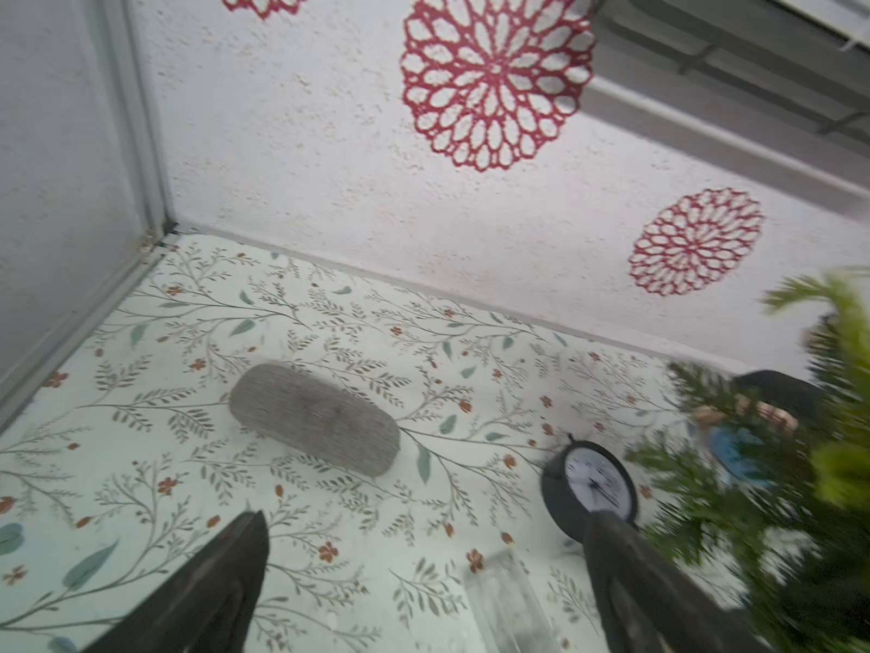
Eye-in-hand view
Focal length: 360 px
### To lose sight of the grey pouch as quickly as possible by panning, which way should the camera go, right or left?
Right.

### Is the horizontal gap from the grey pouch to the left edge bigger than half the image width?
No.

